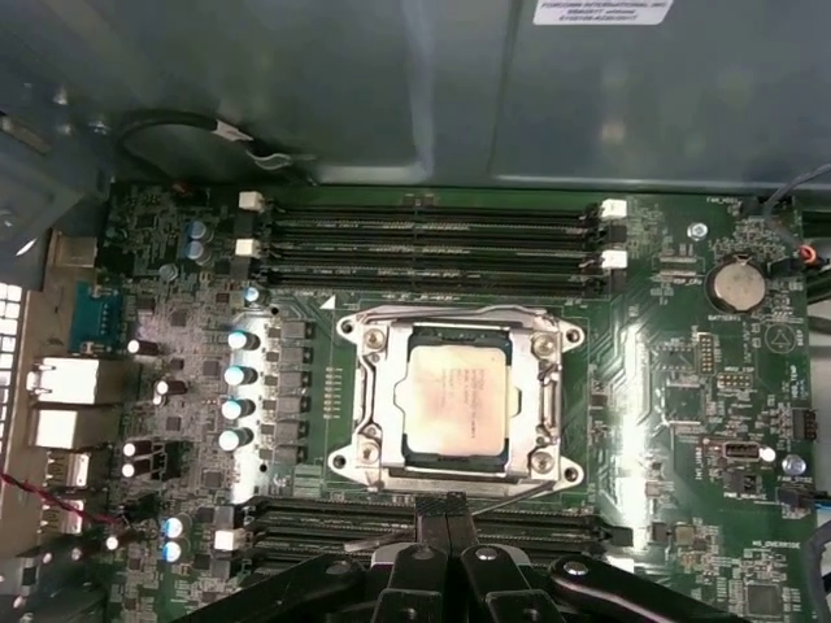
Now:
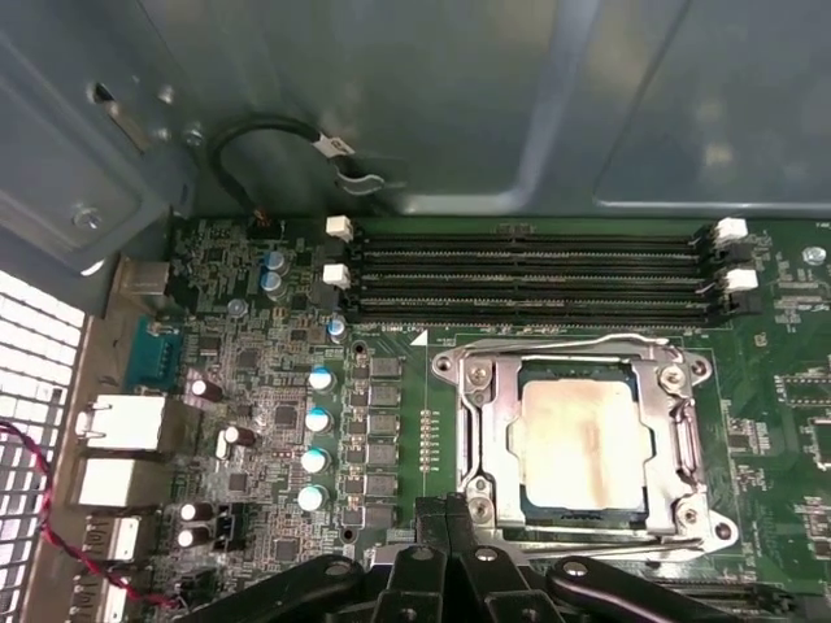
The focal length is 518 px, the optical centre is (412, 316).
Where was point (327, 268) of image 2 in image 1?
[239, 242]
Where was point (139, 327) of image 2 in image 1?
[79, 292]
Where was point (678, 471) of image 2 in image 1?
[539, 426]
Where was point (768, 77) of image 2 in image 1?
[614, 89]
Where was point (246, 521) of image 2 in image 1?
[180, 455]
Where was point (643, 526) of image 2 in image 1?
[502, 469]
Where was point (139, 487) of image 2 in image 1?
[85, 432]
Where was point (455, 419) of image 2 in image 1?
[354, 376]
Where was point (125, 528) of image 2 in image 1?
[78, 462]
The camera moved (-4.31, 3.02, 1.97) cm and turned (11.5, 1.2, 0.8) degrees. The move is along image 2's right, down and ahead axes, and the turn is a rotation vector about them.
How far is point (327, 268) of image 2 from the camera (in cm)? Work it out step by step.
In image 1: (239, 242)
Lens distortion: small
With the camera's turn undone = (239, 242) rotated by (-11.5, -1.2, -0.8) degrees = (228, 349)
Parallax in x = 228 - 327 = -99 px
Pixels from centre = 228 - 412 = -184 px
Depth = (focal length * move right - pixels from centre * move ahead) / parallax = (518 * (-4.31) - (-184) * 1.97) / (-99) = (-2232.58 - (-362.48)) / (-99) = -1870.1 / (-99) = 18.9 cm
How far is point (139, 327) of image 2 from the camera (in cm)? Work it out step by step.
In image 1: (79, 292)
Lens distortion: small
With the camera's turn undone = (79, 292) rotated by (-11.5, -1.2, -0.8) degrees = (60, 402)
Parallax in x = 60 - 139 = -79 px
Pixels from centre = 60 - 412 = -352 px
Depth = (focal length * move right - pixels from centre * move ahead) / parallax = (518 * (-4.31) - (-352) * 1.97) / (-79) = (-2232.58 - (-693.44)) / (-79) = -1539.14 / (-79) = 19.5 cm
